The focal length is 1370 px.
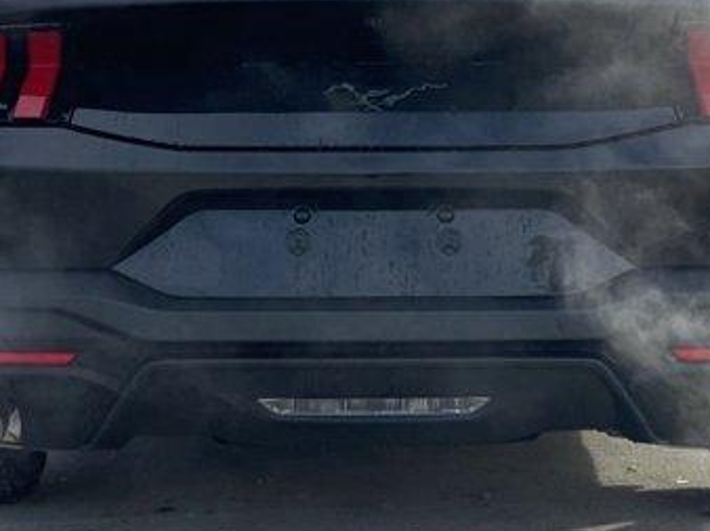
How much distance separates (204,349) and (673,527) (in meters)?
1.35

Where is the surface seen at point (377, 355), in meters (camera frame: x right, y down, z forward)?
(0.04, 0.17, 2.64)

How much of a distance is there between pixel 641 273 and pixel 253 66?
866 millimetres

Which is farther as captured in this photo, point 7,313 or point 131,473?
point 131,473

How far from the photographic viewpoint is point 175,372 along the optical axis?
2654mm

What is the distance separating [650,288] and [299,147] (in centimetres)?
73

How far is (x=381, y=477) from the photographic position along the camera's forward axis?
377 cm

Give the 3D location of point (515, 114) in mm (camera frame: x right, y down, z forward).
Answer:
(316, -297, 2680)

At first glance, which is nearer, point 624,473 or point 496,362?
point 496,362

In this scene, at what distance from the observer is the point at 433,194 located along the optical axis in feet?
8.76

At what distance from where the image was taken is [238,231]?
8.81 ft

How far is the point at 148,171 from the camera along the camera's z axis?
2.66m

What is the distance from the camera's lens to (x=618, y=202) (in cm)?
264

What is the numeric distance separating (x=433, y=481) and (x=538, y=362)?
1.18 metres

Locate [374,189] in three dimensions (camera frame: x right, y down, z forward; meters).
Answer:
(0.04, -0.15, 2.67)

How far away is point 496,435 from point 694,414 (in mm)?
388

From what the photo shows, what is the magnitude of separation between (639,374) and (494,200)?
1.43 feet

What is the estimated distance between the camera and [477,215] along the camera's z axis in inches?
105

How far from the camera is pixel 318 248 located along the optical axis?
2681mm

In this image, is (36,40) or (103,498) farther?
(103,498)

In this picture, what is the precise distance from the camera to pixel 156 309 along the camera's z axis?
265 cm
